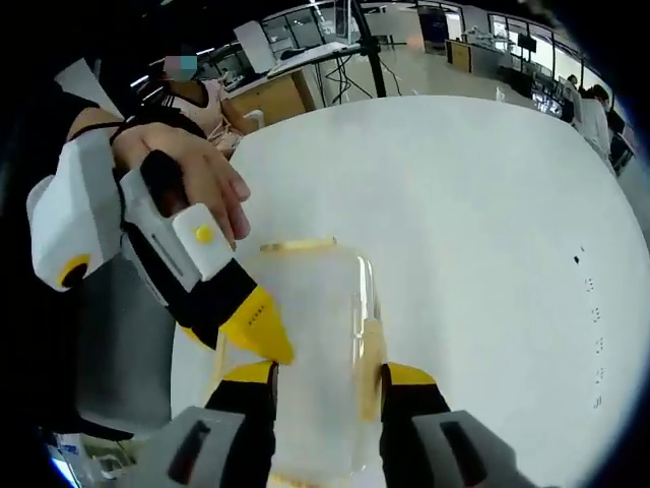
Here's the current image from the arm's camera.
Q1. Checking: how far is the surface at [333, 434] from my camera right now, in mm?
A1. The camera is 151 mm from the surface at [333, 434].

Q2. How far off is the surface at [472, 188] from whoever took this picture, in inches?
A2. The camera is 9.1 in from the surface at [472, 188].

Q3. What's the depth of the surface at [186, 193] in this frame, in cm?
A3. It's about 8.6 cm away.

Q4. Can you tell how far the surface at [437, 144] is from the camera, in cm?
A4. 28.9 cm, roughly.

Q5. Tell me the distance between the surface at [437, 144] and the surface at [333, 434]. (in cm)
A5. Around 42.4 cm.

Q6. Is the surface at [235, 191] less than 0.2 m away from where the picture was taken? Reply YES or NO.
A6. YES

